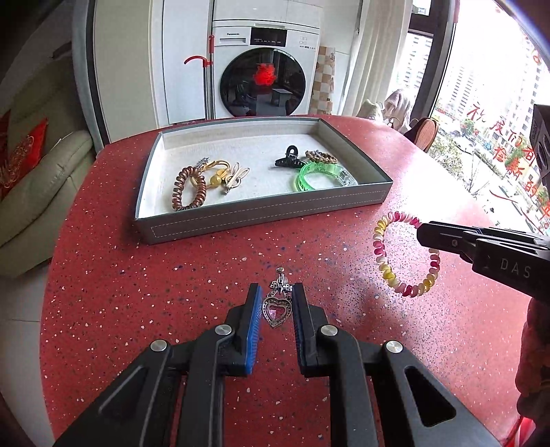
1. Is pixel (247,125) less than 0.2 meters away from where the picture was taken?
Nope
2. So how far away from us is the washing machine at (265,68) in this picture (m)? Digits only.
0.89
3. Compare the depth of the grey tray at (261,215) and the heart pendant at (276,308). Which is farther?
grey tray
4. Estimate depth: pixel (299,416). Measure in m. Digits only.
0.11
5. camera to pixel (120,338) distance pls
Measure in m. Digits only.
0.12
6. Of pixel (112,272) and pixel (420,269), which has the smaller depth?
pixel (112,272)
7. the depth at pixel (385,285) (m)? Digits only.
0.18
